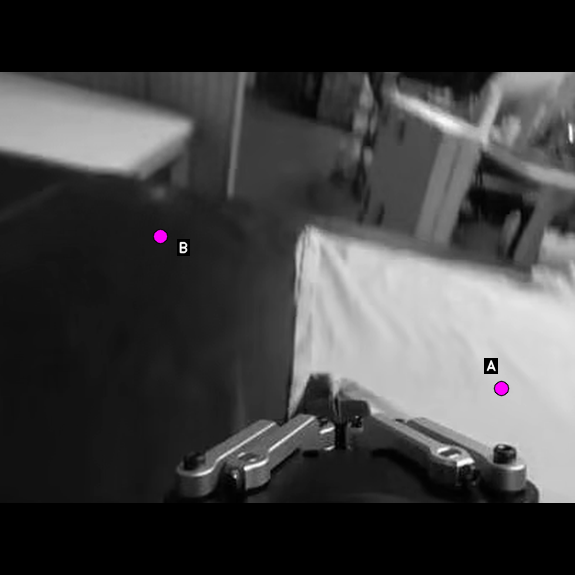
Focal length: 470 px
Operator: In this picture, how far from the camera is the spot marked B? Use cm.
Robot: 55.3 centimeters
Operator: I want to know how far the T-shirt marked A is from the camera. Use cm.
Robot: 41.0 centimeters
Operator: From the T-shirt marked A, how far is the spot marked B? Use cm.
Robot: 39.9 centimeters
